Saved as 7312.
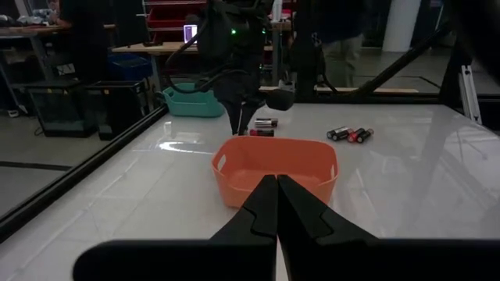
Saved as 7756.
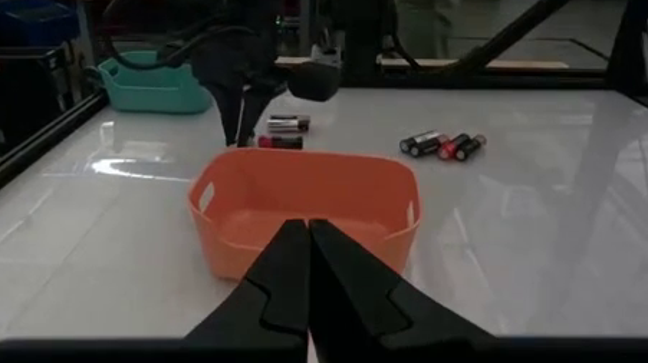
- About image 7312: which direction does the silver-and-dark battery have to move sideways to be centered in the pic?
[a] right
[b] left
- [b]
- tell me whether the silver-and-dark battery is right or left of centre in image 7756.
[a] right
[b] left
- [a]
